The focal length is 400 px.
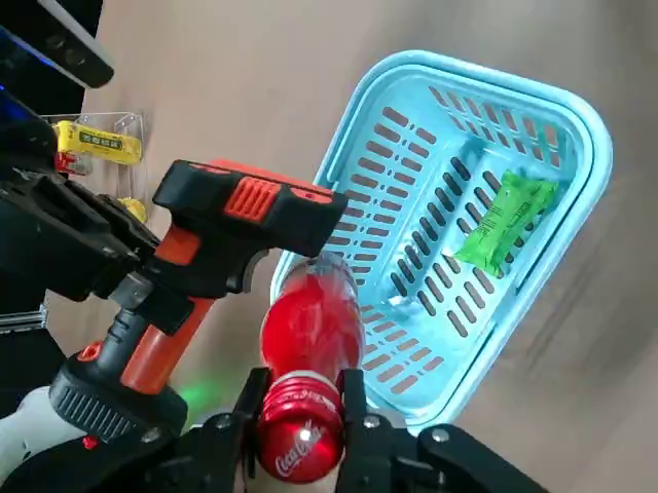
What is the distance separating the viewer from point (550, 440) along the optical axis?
44.4 cm

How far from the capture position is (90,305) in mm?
1087

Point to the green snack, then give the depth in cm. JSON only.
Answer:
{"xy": [504, 220], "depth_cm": 44.0}

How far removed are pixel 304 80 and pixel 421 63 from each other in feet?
1.144

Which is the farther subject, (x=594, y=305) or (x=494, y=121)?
(x=594, y=305)

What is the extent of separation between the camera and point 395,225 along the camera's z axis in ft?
1.762

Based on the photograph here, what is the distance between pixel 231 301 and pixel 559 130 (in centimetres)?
60.7

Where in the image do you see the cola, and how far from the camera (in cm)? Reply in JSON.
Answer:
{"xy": [311, 324], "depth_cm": 16.6}

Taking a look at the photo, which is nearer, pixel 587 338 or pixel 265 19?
pixel 587 338

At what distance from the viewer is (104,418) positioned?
259 millimetres

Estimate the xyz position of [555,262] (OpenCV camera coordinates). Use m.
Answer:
(0.169, 0.011, 0.297)

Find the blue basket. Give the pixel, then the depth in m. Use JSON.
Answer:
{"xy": [576, 114], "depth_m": 0.285}

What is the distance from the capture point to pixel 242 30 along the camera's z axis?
0.752 metres

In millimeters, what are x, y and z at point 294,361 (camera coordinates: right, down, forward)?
(-13, 41, 146)

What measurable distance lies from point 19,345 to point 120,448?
149.2 cm

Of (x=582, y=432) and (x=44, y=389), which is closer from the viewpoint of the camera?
(x=582, y=432)

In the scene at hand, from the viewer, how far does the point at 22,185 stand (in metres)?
0.214

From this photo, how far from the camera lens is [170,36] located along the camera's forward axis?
892 mm

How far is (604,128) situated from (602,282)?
211 mm

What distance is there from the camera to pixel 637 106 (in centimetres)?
40.6
